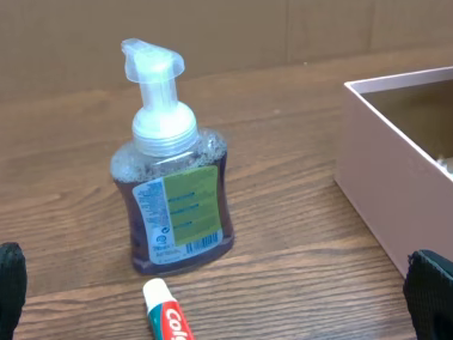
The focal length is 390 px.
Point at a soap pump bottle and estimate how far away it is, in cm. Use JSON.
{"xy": [167, 165], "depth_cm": 25.2}
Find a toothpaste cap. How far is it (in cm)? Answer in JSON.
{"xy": [158, 296], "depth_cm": 26.0}
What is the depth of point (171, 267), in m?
0.293
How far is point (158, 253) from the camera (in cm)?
28.3
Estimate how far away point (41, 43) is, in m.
0.561
